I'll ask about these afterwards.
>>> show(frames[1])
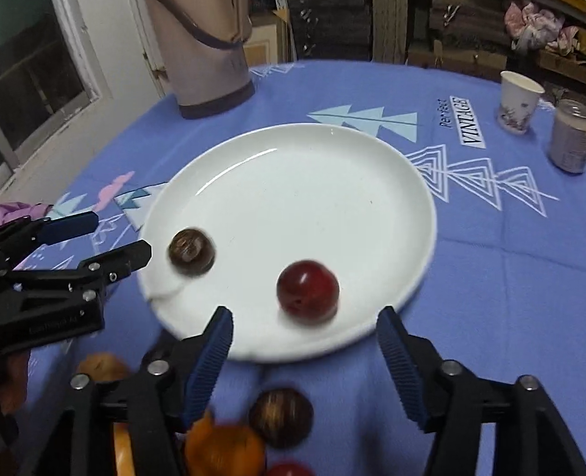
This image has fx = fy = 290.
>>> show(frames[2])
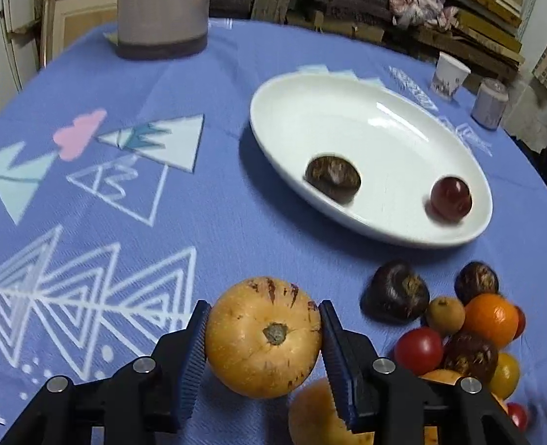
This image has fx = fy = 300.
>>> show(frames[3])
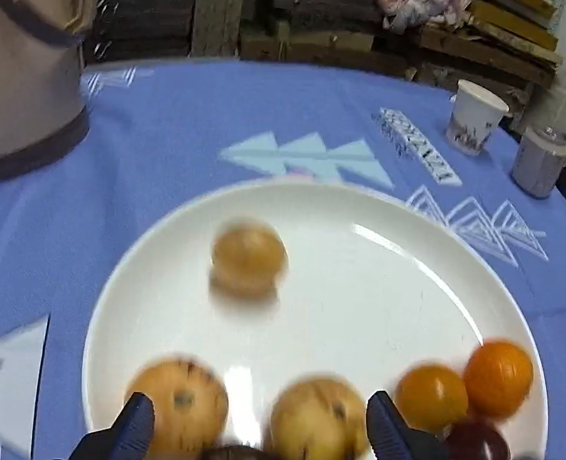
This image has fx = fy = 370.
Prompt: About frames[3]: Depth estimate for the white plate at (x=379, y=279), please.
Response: Seen from the camera, the white plate at (x=379, y=279) lies at a depth of 0.238m.

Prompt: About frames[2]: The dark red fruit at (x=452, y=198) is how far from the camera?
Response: From the lens, the dark red fruit at (x=452, y=198) is about 0.225m away.

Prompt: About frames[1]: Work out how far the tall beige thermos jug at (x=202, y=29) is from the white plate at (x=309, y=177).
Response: Going straight from the tall beige thermos jug at (x=202, y=29) to the white plate at (x=309, y=177) covers 0.307m.

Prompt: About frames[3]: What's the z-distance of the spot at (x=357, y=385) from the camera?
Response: The camera is separated from the spot at (x=357, y=385) by 0.182m.

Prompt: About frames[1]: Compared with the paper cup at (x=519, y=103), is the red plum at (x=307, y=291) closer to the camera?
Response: yes

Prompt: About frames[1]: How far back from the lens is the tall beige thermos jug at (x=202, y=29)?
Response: The tall beige thermos jug at (x=202, y=29) is at a depth of 0.336m.

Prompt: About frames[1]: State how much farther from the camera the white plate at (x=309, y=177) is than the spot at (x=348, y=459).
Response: From the viewpoint, the white plate at (x=309, y=177) is farther than the spot at (x=348, y=459) by approximately 0.157m.

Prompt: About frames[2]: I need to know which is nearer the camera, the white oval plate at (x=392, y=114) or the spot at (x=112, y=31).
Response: Measured from the camera, the closer of the white oval plate at (x=392, y=114) and the spot at (x=112, y=31) is the white oval plate at (x=392, y=114).

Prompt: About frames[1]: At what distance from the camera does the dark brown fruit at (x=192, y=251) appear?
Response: The image puts the dark brown fruit at (x=192, y=251) at a depth of 0.220m.

